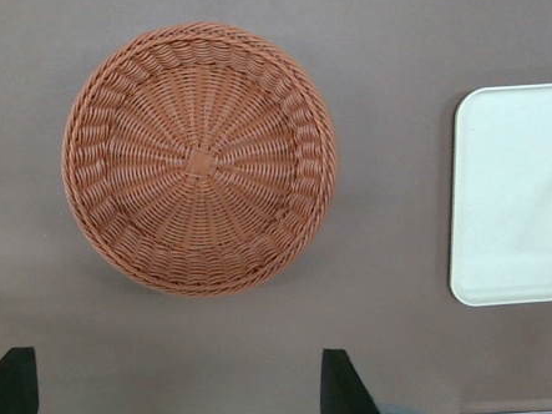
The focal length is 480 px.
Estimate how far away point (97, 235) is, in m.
0.533
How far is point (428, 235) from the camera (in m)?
0.589
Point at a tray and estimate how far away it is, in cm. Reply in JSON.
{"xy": [513, 195], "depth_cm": 57.7}
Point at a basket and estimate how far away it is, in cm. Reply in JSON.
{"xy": [198, 157], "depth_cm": 55.5}
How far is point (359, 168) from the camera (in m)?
0.573
